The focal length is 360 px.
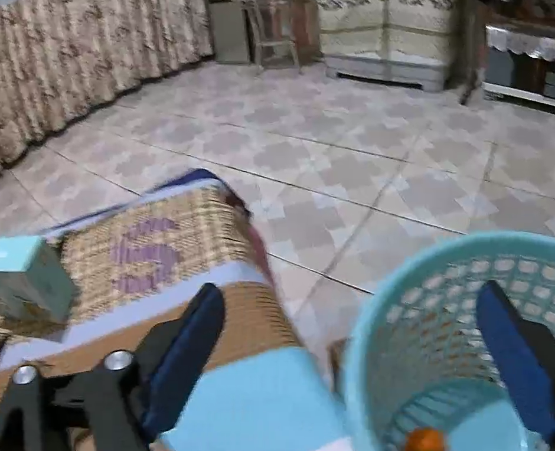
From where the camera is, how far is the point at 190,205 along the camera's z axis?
0.401 metres

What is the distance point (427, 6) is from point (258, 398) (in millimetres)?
1875

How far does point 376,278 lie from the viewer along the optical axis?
891mm

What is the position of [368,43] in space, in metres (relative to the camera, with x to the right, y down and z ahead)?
(0.471, -0.991, 1.773)

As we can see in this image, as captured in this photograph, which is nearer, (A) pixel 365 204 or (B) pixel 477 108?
(A) pixel 365 204

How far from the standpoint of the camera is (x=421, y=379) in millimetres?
357

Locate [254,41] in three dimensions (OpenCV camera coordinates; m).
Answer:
(-0.218, -1.352, 2.470)

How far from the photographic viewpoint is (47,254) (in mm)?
285

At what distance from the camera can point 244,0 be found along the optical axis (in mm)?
2138

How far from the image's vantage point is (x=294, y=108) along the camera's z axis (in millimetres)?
1788

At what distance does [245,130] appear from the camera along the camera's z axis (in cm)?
166.1

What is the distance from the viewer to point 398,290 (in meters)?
0.250

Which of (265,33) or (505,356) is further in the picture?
(265,33)

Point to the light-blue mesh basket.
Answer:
[536, 252]

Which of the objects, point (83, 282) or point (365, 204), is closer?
point (83, 282)

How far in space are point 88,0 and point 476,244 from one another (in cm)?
264.4

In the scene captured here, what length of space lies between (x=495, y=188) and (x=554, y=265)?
3.216ft

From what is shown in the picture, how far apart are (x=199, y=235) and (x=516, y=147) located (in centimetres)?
140.9
